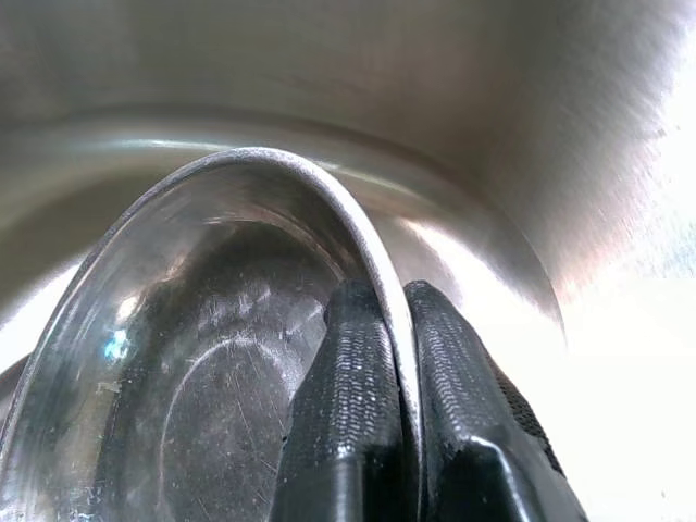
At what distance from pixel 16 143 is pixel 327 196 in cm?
29.1

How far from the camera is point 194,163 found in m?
0.13

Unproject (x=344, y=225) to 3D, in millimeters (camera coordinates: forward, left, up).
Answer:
(91, 1, 6)

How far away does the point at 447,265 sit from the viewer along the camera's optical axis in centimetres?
27.3

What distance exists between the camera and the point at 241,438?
0.437 feet

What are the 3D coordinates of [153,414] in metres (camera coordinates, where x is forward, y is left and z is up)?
(0.156, 0.069, -0.057)

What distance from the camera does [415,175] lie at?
29.0 cm

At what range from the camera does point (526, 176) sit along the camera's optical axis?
22.4 centimetres

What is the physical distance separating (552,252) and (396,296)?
0.589 feet

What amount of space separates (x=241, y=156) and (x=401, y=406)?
0.08 metres

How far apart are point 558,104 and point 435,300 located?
15.8 centimetres

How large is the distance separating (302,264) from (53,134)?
0.846 ft

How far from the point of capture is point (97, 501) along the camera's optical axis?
15.1 cm

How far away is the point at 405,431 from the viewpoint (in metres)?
0.07

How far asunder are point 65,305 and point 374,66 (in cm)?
19.4

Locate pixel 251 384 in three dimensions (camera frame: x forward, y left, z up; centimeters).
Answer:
(13.7, 3.0, -4.0)

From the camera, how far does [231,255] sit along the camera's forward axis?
0.15 m

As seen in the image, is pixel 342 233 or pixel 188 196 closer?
pixel 342 233

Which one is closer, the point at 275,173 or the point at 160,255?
the point at 275,173

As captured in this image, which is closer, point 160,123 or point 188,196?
point 188,196

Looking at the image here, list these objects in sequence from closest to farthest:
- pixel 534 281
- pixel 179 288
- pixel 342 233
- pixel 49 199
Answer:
pixel 342 233 → pixel 179 288 → pixel 534 281 → pixel 49 199

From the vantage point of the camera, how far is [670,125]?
0.15 metres

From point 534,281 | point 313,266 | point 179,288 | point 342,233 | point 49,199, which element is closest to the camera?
point 342,233
